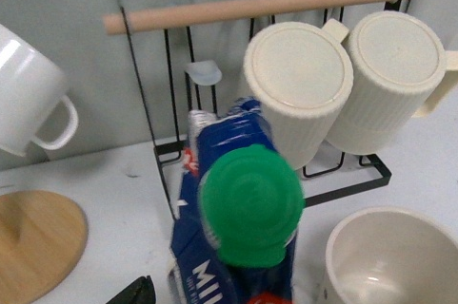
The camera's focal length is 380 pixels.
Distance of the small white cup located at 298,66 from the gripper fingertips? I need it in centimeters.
18.6

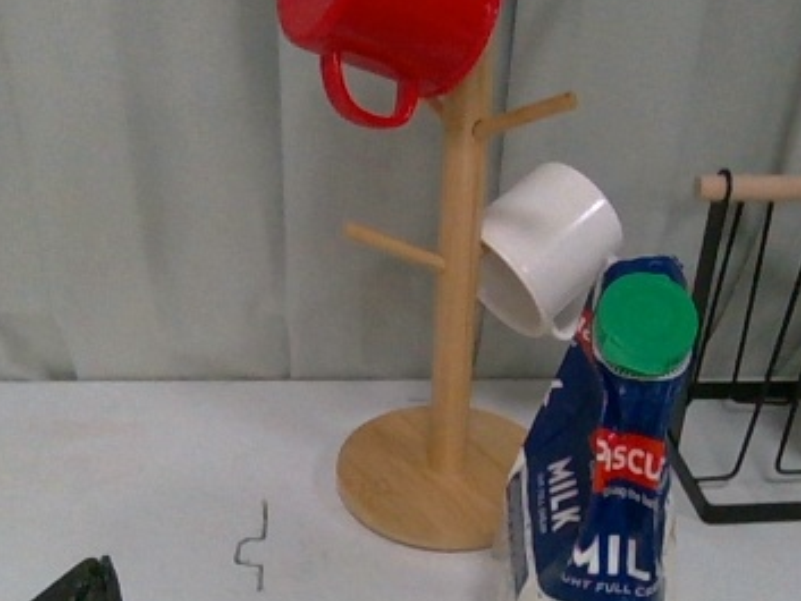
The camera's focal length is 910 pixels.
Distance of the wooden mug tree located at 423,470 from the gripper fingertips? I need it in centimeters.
41.5

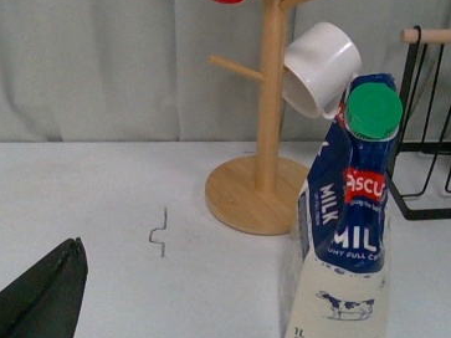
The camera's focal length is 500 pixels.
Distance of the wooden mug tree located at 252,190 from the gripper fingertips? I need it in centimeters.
41.5

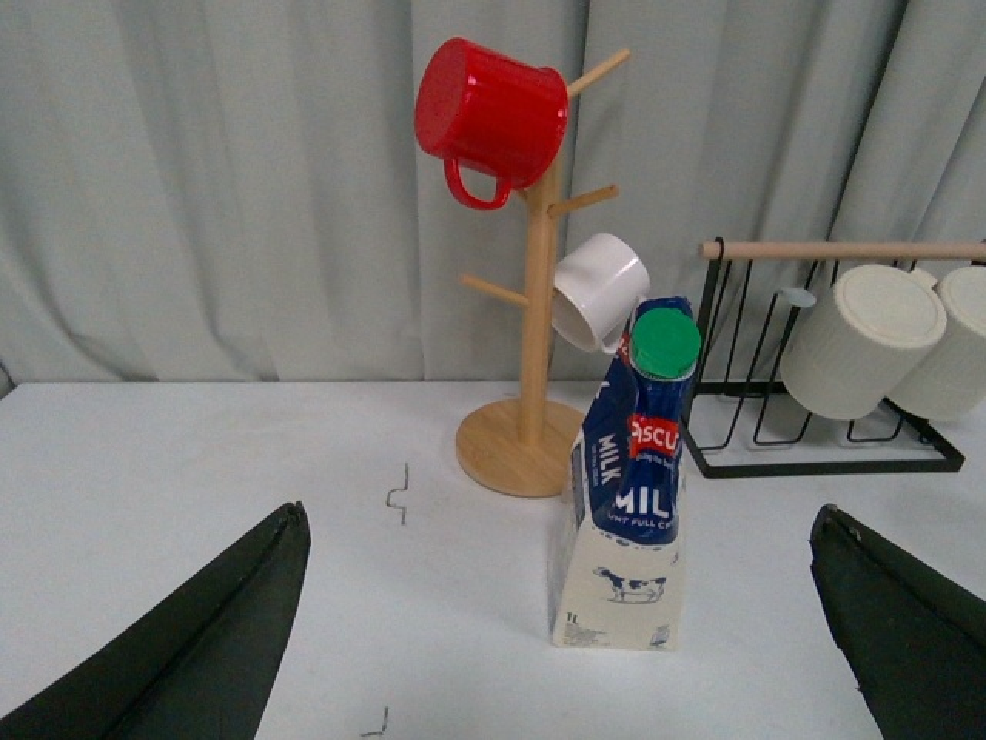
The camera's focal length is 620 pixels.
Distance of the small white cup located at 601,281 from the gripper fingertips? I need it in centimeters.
36.6

